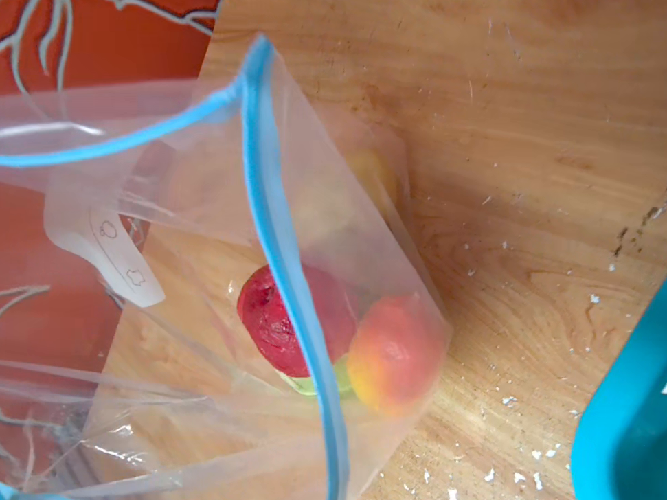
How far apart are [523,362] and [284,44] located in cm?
38.4

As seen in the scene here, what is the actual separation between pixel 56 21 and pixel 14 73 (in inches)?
2.69

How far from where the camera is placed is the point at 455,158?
33.2cm

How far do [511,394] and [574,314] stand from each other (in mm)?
59

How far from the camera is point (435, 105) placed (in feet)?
1.166

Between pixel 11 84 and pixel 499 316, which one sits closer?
pixel 499 316

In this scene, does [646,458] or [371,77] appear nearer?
[646,458]

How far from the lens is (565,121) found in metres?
0.283

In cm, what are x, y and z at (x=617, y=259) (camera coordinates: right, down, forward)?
(16.0, 0.5, 24.5)

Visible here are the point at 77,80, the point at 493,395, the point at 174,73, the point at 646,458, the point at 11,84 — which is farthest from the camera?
the point at 174,73

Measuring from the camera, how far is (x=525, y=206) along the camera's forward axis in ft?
0.948

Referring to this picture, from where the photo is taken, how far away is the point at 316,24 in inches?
18.64

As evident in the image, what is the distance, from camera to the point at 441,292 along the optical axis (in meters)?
0.316

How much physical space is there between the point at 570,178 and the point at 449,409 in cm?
15.7

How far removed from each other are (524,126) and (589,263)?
0.098 meters

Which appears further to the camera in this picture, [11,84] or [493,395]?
[11,84]

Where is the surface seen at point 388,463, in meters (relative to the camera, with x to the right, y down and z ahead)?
(0.039, 0.142, 0.313)

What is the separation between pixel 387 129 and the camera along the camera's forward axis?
0.383 meters

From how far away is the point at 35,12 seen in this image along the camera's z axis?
1.774ft

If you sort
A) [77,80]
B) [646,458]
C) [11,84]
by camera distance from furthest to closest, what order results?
[77,80] → [11,84] → [646,458]

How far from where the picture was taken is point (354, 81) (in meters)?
0.421

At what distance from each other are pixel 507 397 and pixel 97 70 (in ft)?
1.848

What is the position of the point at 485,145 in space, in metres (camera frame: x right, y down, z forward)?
(0.107, -0.067, 0.318)
